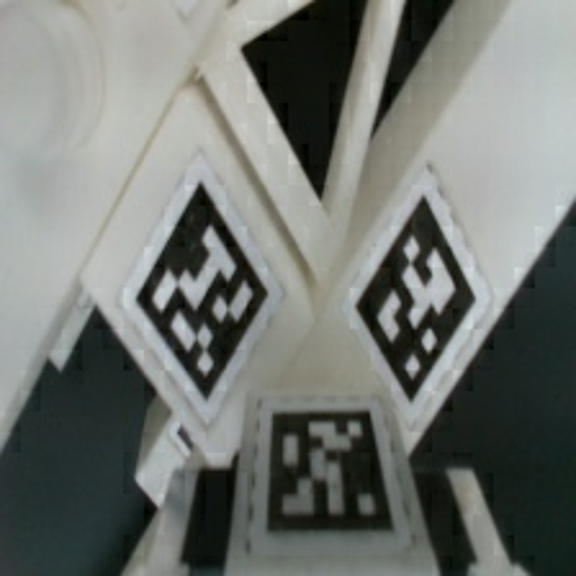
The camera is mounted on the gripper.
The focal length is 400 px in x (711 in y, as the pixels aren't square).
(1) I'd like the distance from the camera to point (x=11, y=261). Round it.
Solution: About 3 inches.
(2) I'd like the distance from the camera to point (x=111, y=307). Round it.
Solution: About 3 inches.
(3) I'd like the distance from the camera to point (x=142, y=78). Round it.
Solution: About 3 inches.
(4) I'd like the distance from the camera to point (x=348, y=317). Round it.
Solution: About 3 inches.
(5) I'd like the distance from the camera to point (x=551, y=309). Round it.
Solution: About 6 inches.
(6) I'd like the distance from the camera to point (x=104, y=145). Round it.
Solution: About 3 inches.
